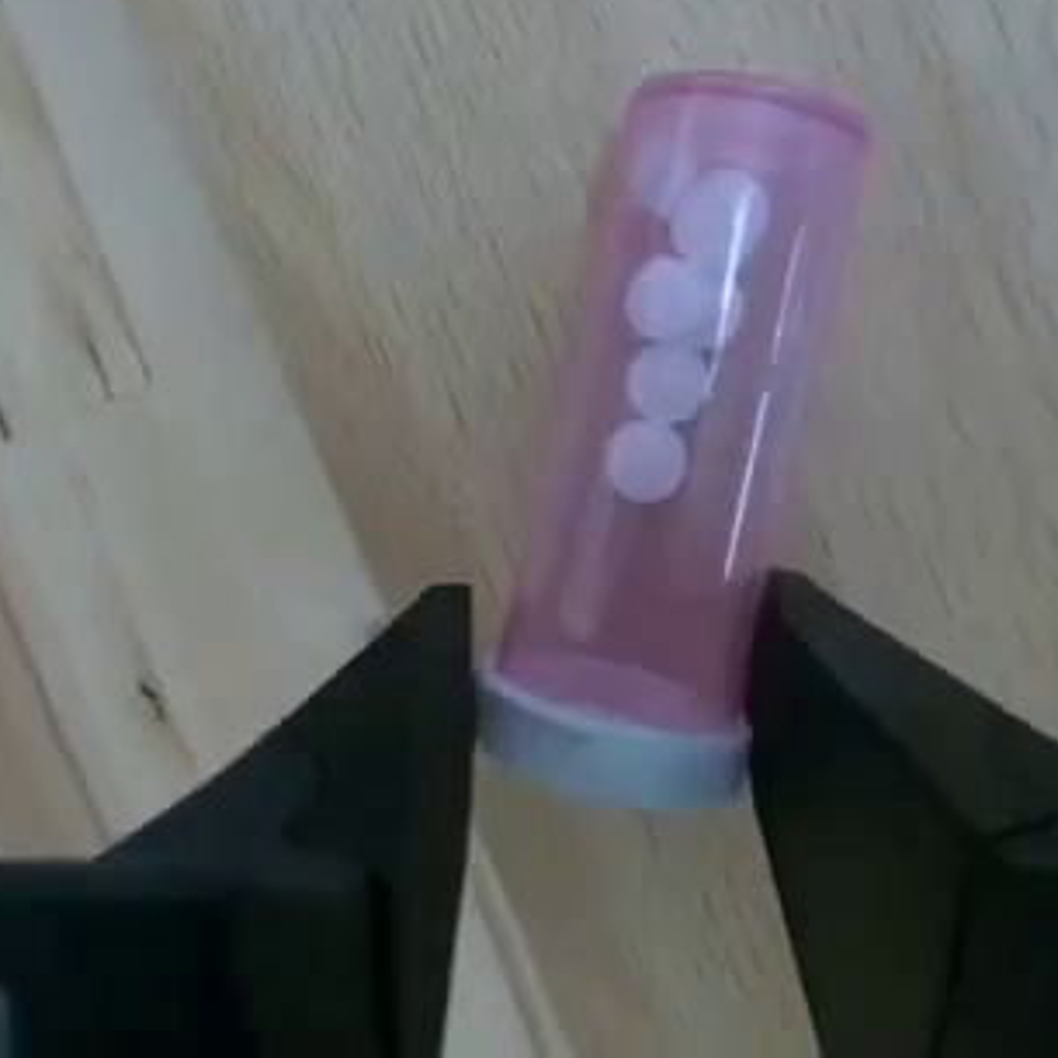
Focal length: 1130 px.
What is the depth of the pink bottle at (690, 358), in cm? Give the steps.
Actual size ≈ 6.5 cm
Edge pixels: (600, 800), (748, 79)
Size in pixels = √((748 − 600)² + (800 − 79)²) = 736 px
Depth = focal length × actual size / size in pixels = 1130 × 6.5 / 736 = 10.0 cm
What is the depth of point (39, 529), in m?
0.27
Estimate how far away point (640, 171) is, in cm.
10.2
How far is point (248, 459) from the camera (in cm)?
26.5
